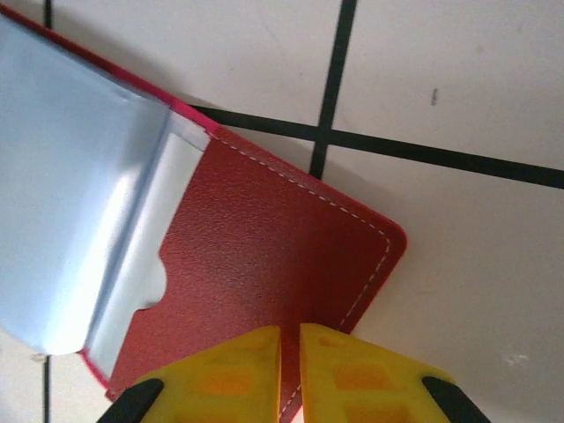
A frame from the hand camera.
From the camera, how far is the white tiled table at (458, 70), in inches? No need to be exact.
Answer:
3 inches from the camera.
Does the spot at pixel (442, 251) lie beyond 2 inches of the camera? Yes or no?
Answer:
yes
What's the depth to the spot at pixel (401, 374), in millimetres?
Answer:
64 millimetres or so.
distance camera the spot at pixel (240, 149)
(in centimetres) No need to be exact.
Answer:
Maybe 10 centimetres.
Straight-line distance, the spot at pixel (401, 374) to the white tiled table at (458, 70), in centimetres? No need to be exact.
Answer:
The distance is about 7 centimetres.
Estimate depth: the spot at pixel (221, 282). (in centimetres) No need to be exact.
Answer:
Depth: 10 centimetres.
